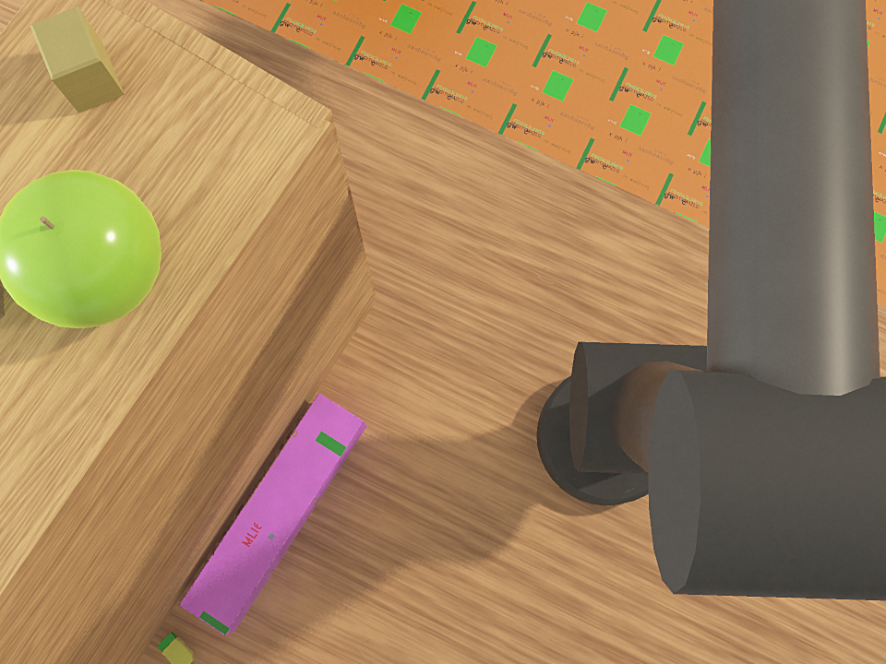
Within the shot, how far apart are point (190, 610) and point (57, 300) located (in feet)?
1.425

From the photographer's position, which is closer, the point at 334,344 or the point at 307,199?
the point at 307,199

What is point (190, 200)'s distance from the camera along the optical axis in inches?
19.92

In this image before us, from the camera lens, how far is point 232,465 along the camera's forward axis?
741mm

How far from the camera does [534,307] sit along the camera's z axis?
0.893m

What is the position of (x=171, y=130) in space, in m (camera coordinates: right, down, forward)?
(-0.143, -0.106, 0.514)

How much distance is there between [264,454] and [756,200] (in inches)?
20.58

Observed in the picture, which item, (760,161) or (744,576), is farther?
(760,161)

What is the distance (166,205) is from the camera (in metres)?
0.505

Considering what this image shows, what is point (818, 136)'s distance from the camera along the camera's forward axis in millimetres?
414

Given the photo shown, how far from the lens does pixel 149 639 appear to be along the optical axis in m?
0.816

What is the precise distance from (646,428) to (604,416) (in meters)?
0.111

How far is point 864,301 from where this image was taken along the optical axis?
0.398 metres

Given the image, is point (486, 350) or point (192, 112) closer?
point (192, 112)

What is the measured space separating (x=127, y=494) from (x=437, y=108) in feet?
1.704

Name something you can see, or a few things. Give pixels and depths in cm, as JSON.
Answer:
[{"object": "box", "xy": [273, 515], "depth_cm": 81.2}, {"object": "plug", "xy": [175, 650], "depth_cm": 81.7}]

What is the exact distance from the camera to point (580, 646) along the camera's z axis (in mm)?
830

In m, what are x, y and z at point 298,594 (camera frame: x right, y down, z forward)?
(-0.124, 0.225, 0.837)
